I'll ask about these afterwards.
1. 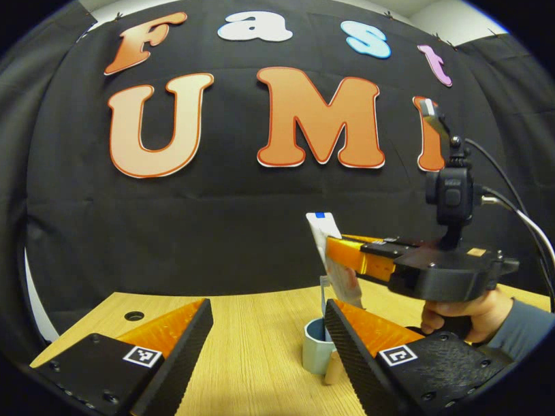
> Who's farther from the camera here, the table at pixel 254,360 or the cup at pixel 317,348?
table
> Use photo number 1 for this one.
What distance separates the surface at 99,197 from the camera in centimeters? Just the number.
47.2
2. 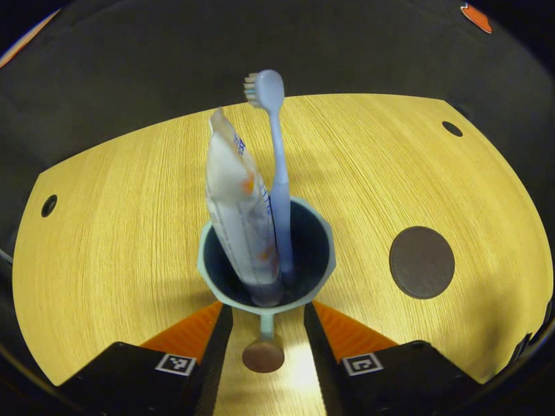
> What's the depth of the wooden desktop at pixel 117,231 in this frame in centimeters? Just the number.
23.2
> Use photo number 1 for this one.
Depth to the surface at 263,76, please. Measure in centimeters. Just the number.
52.7
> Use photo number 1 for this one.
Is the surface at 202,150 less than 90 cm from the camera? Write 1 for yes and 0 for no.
1
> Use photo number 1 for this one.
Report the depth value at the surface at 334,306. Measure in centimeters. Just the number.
13.5
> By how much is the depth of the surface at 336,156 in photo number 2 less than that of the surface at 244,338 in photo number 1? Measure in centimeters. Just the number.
11.2
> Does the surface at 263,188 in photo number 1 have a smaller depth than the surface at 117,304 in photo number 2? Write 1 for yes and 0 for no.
0
